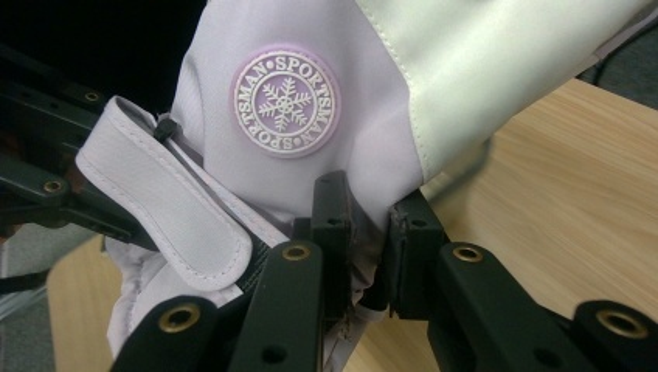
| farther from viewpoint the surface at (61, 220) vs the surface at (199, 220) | the surface at (61, 220) |
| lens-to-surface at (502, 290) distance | 0.060m |
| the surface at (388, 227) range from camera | 0.092m |
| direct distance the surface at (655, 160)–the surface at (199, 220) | 0.392m |
